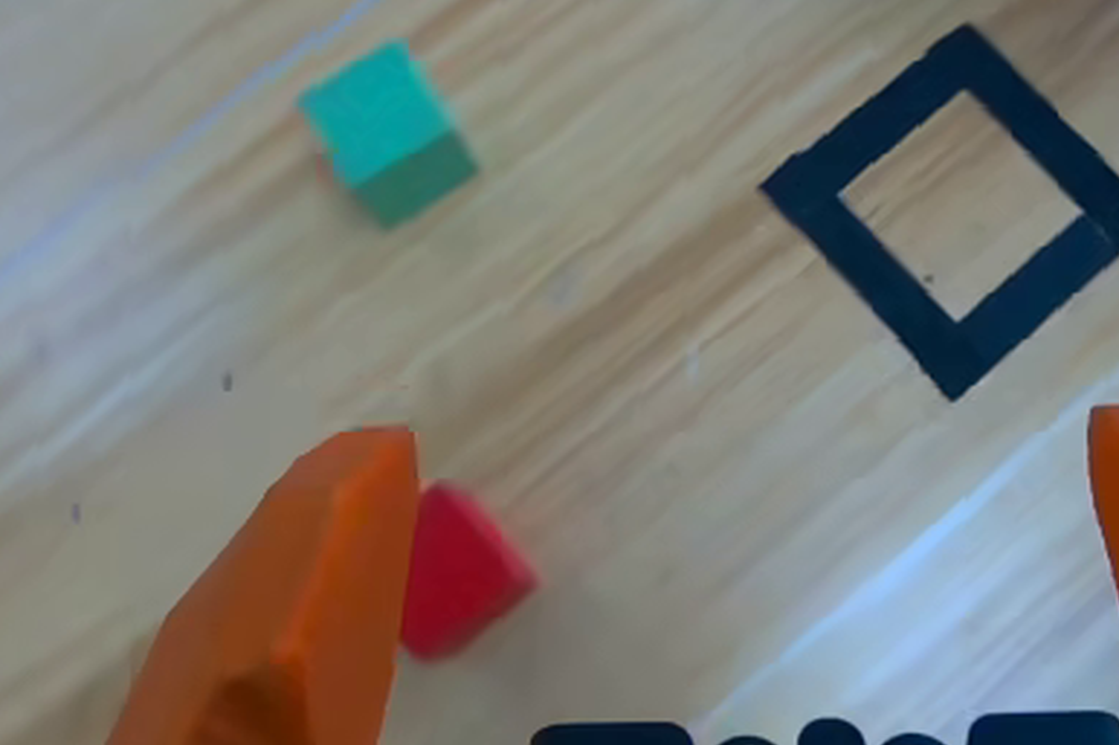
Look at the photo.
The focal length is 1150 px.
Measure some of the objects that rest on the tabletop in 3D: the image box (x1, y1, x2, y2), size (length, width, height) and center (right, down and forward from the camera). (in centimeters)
1. green cube: [301, 43, 478, 226]; [4.4, 4.1, 4.1]; [-5.6, -7.8, 40.7] cm

